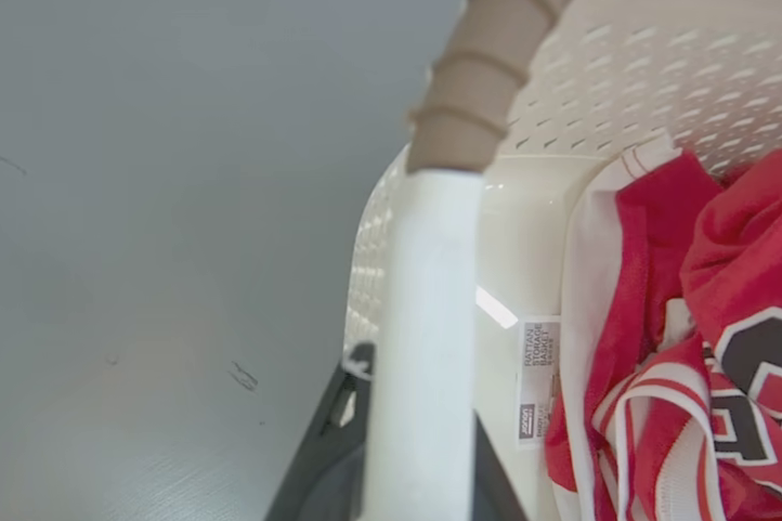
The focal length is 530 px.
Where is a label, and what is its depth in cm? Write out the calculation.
Position in the image: (539, 328)
Opposite edges: (533, 448), (540, 317)
Size in pixels = √((540 − 533)² + (448 − 317)²) = 131 px
Real size ≈ 5.2 cm
Depth = focal length × real size ÷ size in pixels = 530 × 5.2 ÷ 131 = 21.0 cm
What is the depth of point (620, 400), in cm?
17.4
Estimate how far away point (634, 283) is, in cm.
18.1
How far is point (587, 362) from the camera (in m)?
0.188
